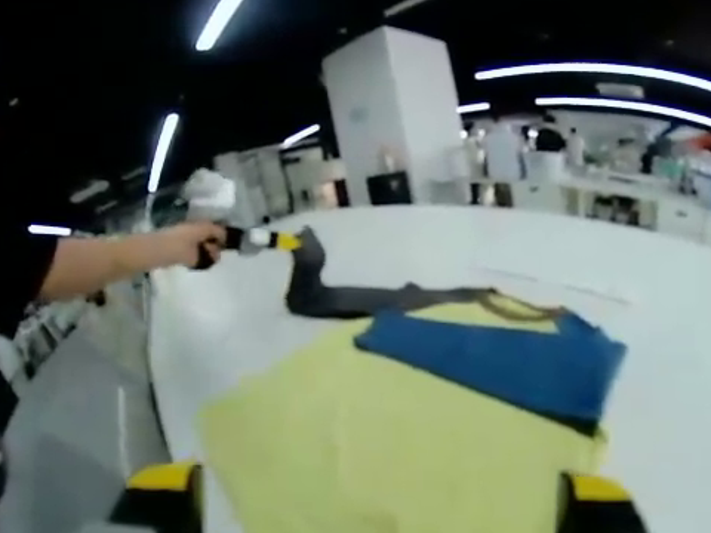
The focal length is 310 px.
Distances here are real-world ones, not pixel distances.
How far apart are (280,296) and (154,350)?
293 mm

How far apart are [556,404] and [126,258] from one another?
1.654 feet

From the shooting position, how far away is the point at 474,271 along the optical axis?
467 mm

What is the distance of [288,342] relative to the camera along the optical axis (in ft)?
1.37

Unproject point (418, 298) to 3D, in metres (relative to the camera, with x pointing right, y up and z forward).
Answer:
(0.087, -0.043, 0.427)

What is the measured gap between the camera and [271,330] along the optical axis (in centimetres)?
46.3

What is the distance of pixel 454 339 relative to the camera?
32.2 cm

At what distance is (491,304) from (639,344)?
19.6 centimetres

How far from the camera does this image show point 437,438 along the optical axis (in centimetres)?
21.4

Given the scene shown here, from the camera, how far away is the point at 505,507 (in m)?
0.14

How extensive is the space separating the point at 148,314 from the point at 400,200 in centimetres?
221.8

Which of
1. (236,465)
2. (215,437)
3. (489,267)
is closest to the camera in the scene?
(236,465)

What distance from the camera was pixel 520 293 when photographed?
376 millimetres

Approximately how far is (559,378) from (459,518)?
0.519 feet

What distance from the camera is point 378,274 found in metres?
0.55

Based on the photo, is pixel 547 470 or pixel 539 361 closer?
pixel 547 470

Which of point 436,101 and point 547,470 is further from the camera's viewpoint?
point 436,101

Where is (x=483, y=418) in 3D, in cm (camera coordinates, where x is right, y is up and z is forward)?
(10.5, -12.1, 21.9)

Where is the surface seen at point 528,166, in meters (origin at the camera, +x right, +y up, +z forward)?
(1.268, 0.815, 2.034)

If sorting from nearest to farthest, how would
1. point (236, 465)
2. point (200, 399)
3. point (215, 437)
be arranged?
1. point (236, 465)
2. point (215, 437)
3. point (200, 399)

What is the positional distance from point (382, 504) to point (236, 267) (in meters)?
0.84

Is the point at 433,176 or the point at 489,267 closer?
the point at 489,267

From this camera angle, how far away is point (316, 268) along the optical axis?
51.0cm
